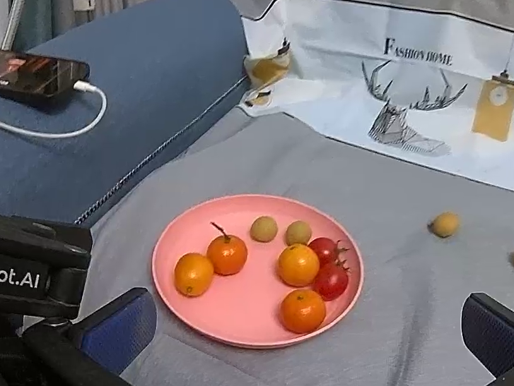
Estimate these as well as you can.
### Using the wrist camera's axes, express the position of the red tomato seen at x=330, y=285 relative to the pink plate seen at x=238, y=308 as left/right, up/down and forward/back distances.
8.2 centimetres right, 1.9 centimetres up and 1.3 centimetres forward

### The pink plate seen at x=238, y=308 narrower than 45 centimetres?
Yep

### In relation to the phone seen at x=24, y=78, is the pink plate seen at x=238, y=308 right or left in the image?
Right

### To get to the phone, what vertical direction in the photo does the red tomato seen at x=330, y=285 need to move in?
Up

